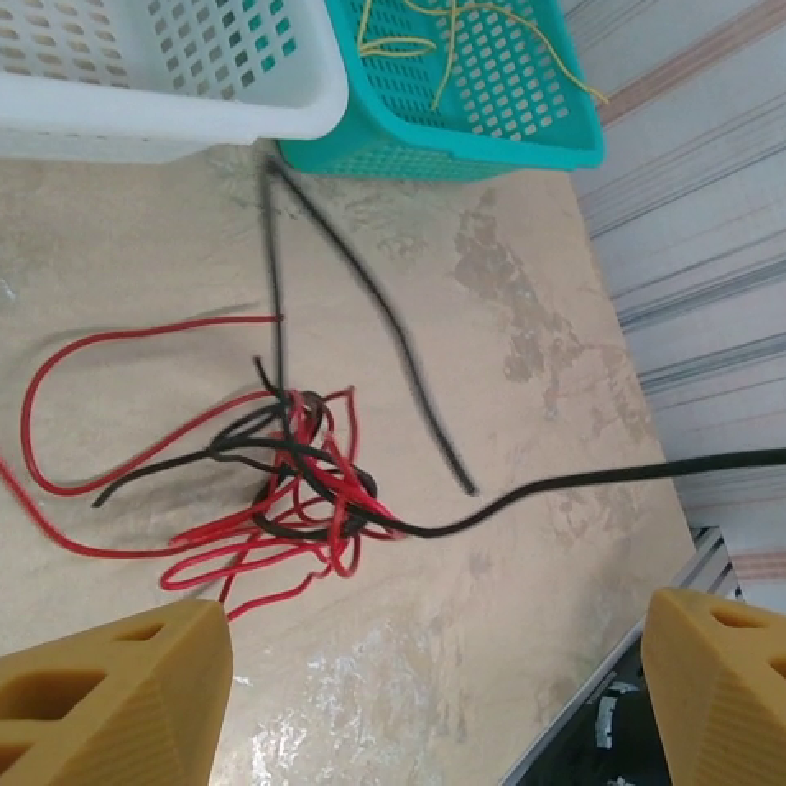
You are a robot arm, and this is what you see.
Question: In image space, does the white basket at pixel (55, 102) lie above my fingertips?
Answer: Yes.

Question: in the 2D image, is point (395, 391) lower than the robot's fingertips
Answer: No.

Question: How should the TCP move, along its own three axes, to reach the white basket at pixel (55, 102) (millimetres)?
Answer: Expressed in the hand's own frame, the displacement to the white basket is 116 millimetres left, 65 millimetres up and 144 millimetres forward.

